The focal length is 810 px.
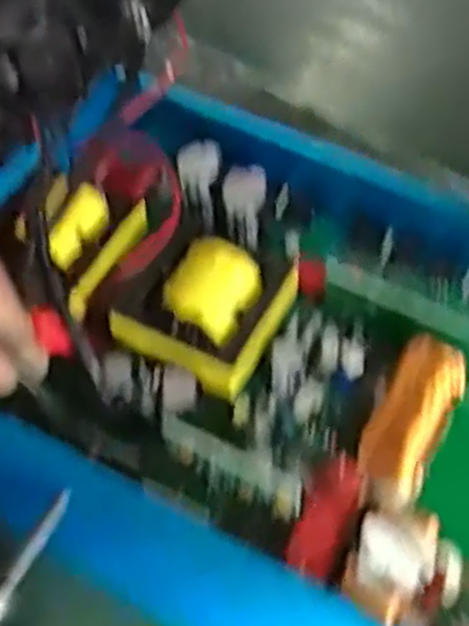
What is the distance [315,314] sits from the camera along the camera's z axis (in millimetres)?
273

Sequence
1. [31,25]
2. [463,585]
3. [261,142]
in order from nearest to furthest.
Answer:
[463,585] < [31,25] < [261,142]

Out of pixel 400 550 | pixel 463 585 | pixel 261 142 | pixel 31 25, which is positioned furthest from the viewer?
pixel 261 142

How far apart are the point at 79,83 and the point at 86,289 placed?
0.261 ft

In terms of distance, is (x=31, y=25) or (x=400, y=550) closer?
(x=400, y=550)

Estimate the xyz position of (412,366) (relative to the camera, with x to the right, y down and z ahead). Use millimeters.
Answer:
(52, 15, 235)

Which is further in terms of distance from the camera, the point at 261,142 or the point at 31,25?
the point at 261,142

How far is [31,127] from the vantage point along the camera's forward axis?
0.952ft

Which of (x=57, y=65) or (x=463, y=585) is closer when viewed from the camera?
(x=463, y=585)

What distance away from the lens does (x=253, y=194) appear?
27.0cm

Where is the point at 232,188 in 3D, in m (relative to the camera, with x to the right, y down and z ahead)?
(-0.001, -0.042, 0.269)

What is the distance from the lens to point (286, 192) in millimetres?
305

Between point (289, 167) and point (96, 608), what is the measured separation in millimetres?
167

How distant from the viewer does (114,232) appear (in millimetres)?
281

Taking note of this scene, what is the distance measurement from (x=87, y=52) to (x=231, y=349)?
0.120 meters

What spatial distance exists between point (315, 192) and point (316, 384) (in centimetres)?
7.5

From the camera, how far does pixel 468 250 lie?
28.4cm

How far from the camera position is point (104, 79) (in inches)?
11.45

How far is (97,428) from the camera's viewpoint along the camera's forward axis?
0.868ft

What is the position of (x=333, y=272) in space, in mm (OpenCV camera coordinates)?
(32, -13, 261)

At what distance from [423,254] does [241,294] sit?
7.1 cm

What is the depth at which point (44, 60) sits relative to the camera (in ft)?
0.917
